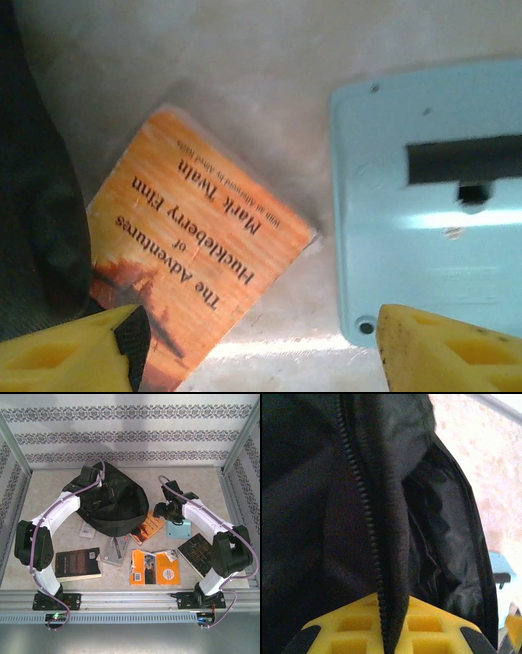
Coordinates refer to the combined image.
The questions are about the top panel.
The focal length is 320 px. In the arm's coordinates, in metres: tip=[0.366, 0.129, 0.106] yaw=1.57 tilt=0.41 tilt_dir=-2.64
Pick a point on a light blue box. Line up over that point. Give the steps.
Light blue box: at (432, 204)
Spot straight below the gripper: (292, 253)
Offset right in the image: about 0.065 m
Offset up in the image: about 0.028 m
Image right, in the arm's axes = (cos(yaw), sin(yaw)) = (cos(1.57), sin(1.57)) = (0.001, 1.000)
Image up, in the arm's axes = (-sin(yaw), cos(yaw)) = (-1.000, 0.001)
Move = offset right * image right + offset up * image up = 0.065 * (0.001, 1.000) + 0.028 * (-1.000, 0.001) = (-0.028, 0.065) m
New position = tip + move = (0.366, 0.129) + (-0.028, 0.065) = (0.338, 0.194) m
Length of the move = sqrt((-0.028)^2 + 0.065^2) = 0.071 m
Lined up before the move (within 0.02 m)? 0.071 >= 0.02, so no
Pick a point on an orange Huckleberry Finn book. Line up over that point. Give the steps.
Orange Huckleberry Finn book: at (195, 245)
Spot straight below the gripper: (292, 253)
Offset right in the image: about -0.052 m
Offset up in the image: about 0.003 m
Image right, in the arm's axes = (cos(yaw), sin(yaw)) = (cos(1.57), sin(1.57)) = (0.001, 1.000)
Image up, in the arm's axes = (-sin(yaw), cos(yaw)) = (-1.000, 0.001)
Move = offset right * image right + offset up * image up = -0.052 * (0.001, 1.000) + 0.003 * (-1.000, 0.001) = (-0.003, -0.052) m
New position = tip + move = (0.366, 0.129) + (-0.003, -0.052) = (0.363, 0.077) m
Length of the move = sqrt((-0.003)^2 + (-0.052)^2) = 0.052 m
Lined up before the move (within 0.02 m)? 0.052 >= 0.02, so no
